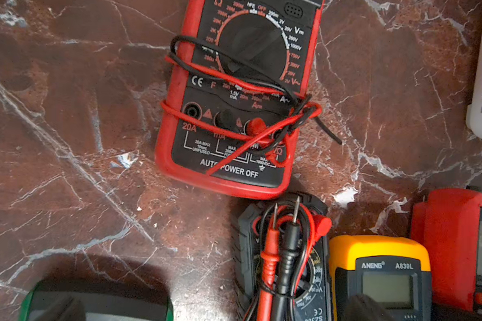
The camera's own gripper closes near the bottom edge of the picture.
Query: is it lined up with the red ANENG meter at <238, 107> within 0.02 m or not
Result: No
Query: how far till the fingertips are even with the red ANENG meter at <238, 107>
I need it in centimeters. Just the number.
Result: 9.6
